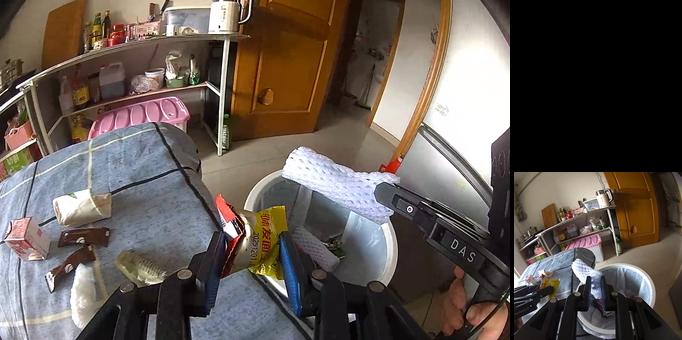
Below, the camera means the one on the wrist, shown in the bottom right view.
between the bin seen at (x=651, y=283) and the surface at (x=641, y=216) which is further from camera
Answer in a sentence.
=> Of the bin seen at (x=651, y=283) and the surface at (x=641, y=216), the one sitting further away is the surface at (x=641, y=216).
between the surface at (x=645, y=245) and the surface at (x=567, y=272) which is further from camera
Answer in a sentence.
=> Of the surface at (x=645, y=245) and the surface at (x=567, y=272), the one sitting further away is the surface at (x=645, y=245).
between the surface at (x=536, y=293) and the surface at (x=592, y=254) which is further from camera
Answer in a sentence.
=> Of the surface at (x=536, y=293) and the surface at (x=592, y=254), the one sitting further away is the surface at (x=592, y=254).
